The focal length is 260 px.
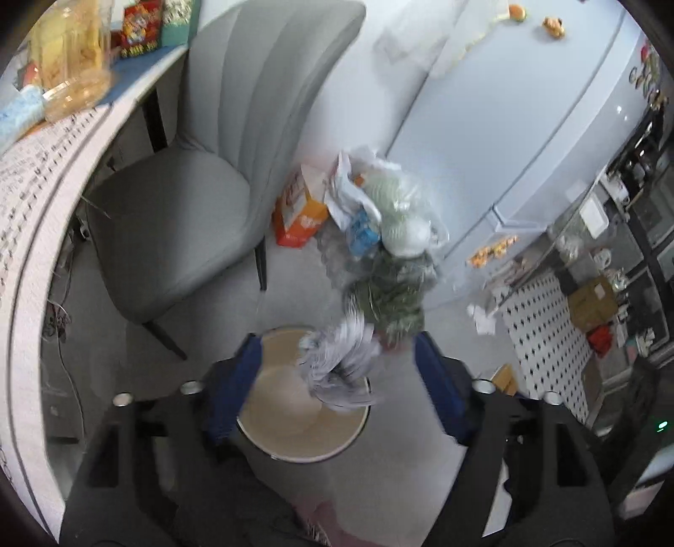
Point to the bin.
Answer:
(295, 446)

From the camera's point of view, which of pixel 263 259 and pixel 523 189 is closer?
pixel 523 189

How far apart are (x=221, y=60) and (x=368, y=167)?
552 mm

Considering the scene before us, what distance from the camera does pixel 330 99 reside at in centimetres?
71.0

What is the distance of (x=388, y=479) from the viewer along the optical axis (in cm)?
68.1

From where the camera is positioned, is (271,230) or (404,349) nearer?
(404,349)

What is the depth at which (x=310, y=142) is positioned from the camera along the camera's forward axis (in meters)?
0.843

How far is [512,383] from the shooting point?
0.155m

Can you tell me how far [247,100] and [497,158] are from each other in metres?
0.621

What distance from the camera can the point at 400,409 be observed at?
2.739ft

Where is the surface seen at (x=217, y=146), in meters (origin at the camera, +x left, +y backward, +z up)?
(0.314, -0.578, 0.327)

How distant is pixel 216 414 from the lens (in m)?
0.065

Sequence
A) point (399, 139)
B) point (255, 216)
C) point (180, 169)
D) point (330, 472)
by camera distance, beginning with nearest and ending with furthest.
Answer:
point (255, 216) < point (180, 169) < point (330, 472) < point (399, 139)

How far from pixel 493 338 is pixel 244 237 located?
1.251 metres

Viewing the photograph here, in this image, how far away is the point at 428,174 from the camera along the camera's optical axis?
76.8 centimetres

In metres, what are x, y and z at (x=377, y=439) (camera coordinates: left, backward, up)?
(-0.144, -0.755, -0.592)

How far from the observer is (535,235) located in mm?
758

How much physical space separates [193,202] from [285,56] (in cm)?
35.5
